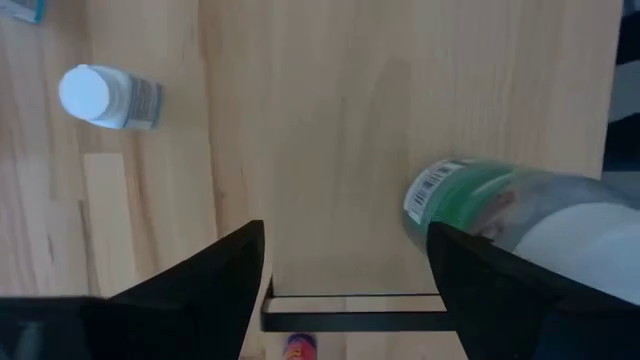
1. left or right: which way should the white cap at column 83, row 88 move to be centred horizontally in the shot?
Right.
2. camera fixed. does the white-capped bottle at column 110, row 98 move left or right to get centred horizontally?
Right.
